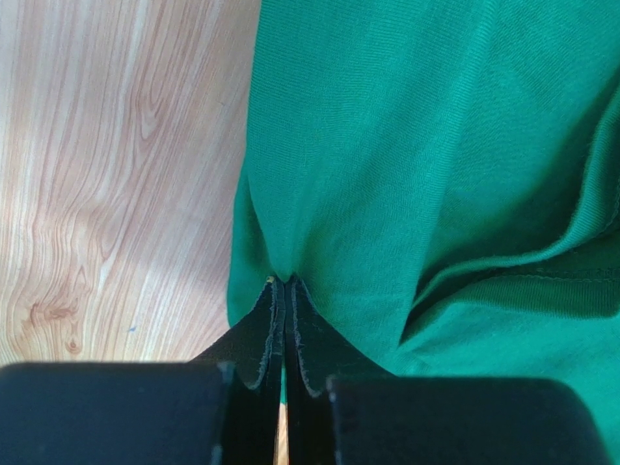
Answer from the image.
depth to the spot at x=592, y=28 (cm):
11.3
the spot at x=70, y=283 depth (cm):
16.6
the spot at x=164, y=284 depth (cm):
16.4
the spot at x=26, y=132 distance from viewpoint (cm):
13.5
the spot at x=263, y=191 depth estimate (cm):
12.8
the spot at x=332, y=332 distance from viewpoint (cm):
9.7
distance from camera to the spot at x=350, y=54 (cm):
11.1
